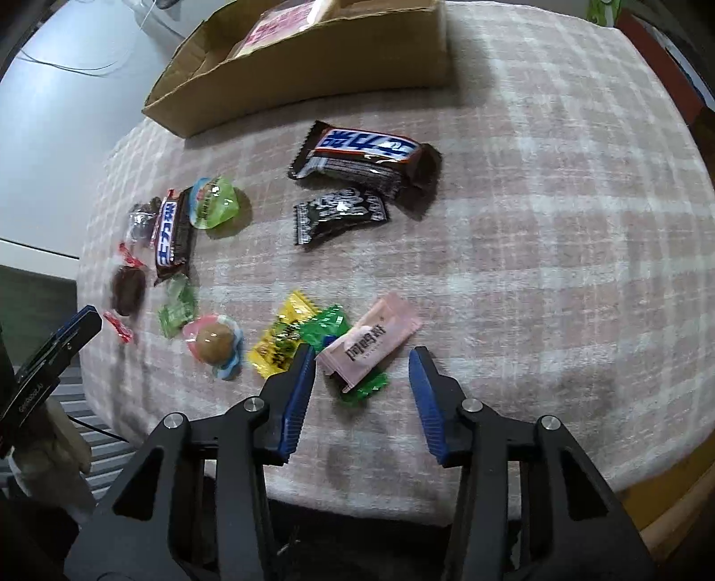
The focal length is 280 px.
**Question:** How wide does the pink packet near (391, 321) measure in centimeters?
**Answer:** approx. 2.1 cm

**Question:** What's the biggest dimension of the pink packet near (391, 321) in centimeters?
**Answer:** approx. 4.8 cm

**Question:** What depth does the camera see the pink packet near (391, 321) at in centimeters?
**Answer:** approx. 12.7 cm

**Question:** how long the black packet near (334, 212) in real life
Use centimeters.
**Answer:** approx. 5.0 cm

